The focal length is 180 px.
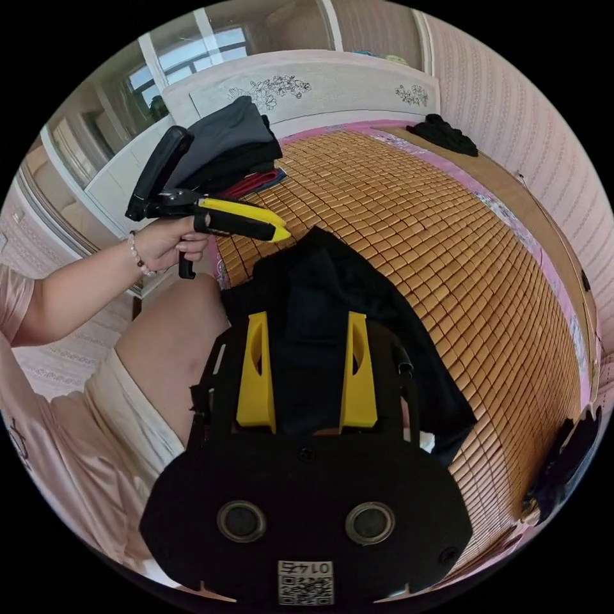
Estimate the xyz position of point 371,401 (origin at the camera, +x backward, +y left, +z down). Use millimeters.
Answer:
(-64, -24, 35)

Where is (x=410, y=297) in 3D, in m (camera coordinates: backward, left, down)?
(-0.274, -0.169, -0.029)

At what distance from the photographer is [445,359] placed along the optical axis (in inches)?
9.14

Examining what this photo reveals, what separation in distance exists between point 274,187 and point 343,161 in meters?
0.27

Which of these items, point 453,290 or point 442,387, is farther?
point 453,290

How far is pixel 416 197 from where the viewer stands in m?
0.38

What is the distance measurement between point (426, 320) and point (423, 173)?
22.68 inches

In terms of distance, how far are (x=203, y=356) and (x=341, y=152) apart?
794 millimetres

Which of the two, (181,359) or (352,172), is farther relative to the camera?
(352,172)

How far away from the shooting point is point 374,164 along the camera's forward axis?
462 millimetres

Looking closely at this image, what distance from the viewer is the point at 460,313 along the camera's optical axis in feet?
0.84

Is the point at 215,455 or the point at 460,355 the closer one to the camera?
the point at 215,455

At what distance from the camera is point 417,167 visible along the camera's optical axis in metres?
0.46

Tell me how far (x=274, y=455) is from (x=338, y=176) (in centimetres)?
60.8

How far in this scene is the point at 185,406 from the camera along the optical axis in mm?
255

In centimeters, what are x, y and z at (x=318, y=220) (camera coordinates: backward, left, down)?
(-36.2, -2.0, -20.4)

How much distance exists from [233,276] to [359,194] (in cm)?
37.1

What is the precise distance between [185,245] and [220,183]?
0.32 meters

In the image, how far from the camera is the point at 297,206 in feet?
1.28

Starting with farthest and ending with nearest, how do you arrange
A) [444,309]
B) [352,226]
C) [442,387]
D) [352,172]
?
[352,172], [352,226], [444,309], [442,387]

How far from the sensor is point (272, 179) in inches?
16.33

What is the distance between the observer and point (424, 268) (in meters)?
0.29

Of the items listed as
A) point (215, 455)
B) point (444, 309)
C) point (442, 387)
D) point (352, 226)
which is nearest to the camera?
point (215, 455)
